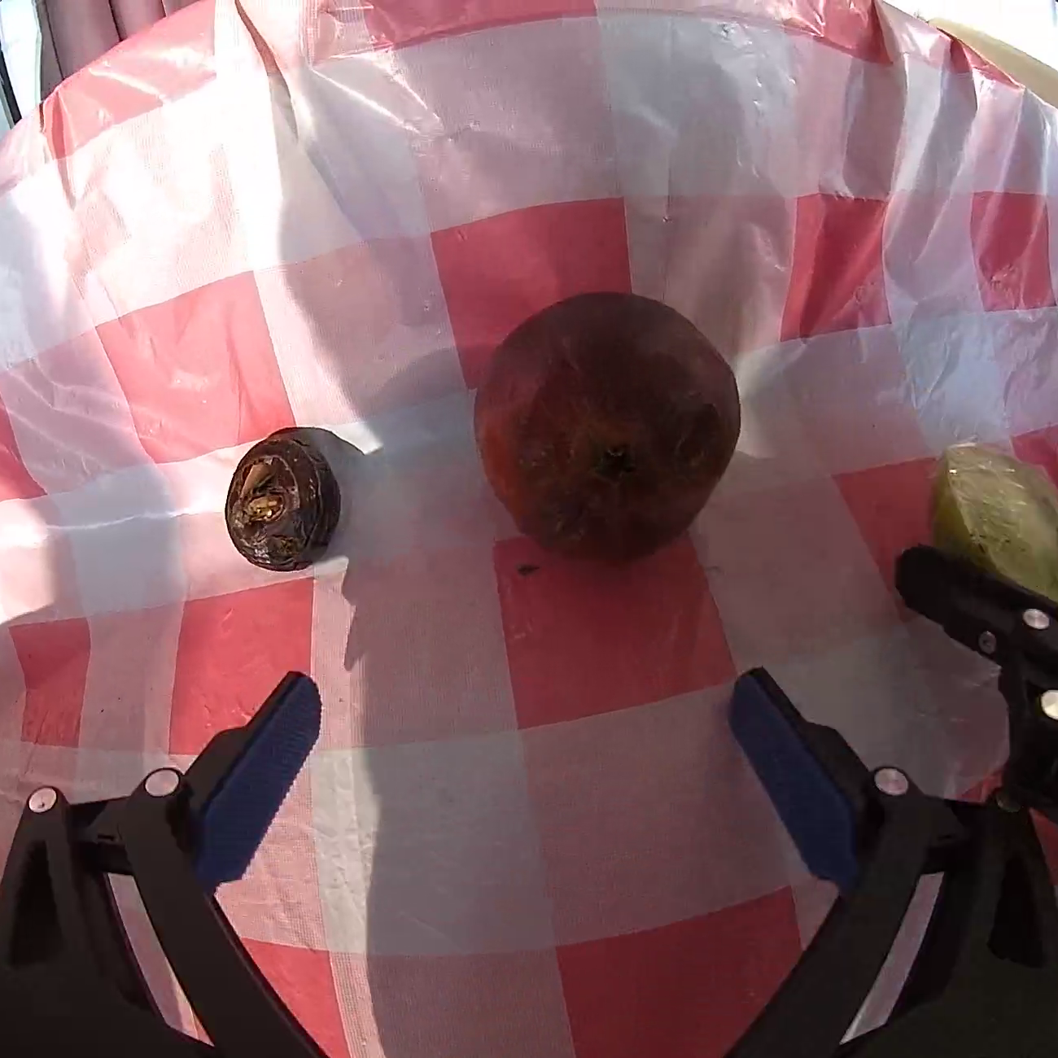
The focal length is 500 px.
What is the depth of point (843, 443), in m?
0.151
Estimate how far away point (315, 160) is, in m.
0.090
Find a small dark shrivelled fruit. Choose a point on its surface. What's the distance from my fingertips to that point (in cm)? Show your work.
Where the fingertips would meet: at (524, 666), depth ~ 13.1 cm
Small dark shrivelled fruit: at (606, 413), depth ~ 9.3 cm
Forward = object depth - fingertip depth = 9.3 - 13.1 = -3.8 cm
Right of the fingertips ~ 1.6 cm
Down from the fingertips ~ -5.8 cm
Distance = sqrt(forward**2 + right**2 + down**2) = sqrt((-3.8)**2 + 1.6**2 + (-5.8)**2) = 7.1 cm
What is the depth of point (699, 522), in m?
0.142
